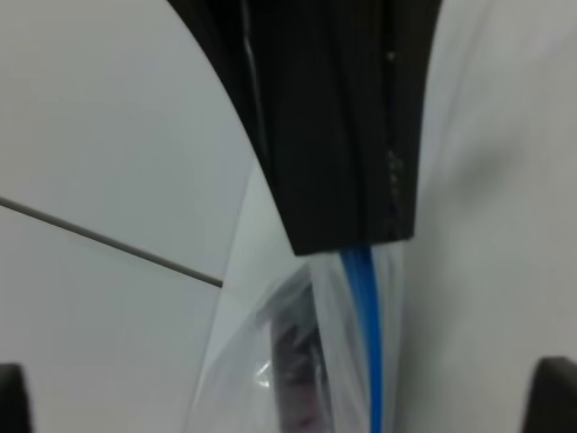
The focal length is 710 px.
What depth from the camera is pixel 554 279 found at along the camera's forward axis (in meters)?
0.269

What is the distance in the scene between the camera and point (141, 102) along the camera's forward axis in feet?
1.592

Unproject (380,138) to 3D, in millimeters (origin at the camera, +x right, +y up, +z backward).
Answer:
(18, 16, -145)

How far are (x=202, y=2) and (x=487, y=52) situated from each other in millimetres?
239

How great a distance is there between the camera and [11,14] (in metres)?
0.445

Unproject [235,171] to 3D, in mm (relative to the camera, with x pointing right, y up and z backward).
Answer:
(-39, 33, -520)

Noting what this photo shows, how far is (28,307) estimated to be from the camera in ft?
1.413

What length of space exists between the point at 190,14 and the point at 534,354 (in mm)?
180

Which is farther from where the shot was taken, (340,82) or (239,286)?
(239,286)

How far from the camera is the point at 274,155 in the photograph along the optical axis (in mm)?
155

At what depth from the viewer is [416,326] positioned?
323 millimetres

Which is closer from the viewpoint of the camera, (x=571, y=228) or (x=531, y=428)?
(x=531, y=428)

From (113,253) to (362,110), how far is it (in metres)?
0.349

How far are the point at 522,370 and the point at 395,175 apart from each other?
0.488 feet

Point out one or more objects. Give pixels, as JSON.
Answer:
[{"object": "blue strip", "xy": [373, 348]}]

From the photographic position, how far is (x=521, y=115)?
320 mm

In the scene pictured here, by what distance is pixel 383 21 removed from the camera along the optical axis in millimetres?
143
